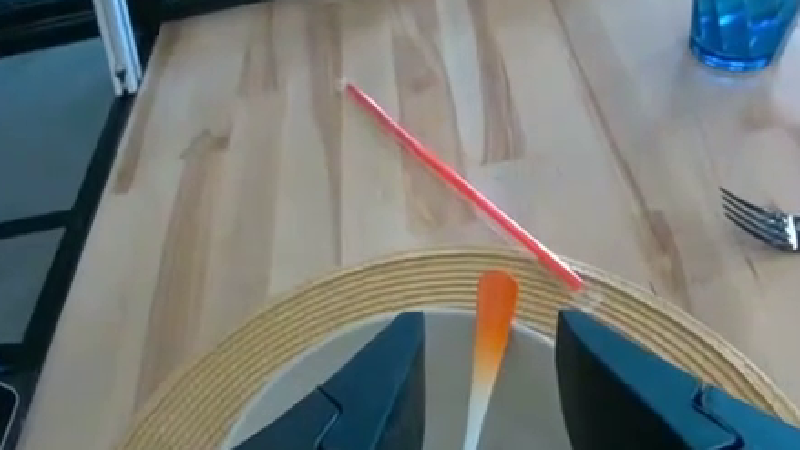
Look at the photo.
Q1. Judged from the camera's view, is the sentence 'the blue-handled fork located at column 797, row 234 is not on the gripper's right' false or true?
A1. False

Q2. Which vertical line of a 3x3 composition grid lies closer to the blue-handled fork located at column 797, row 234: right or left?
A2. Right

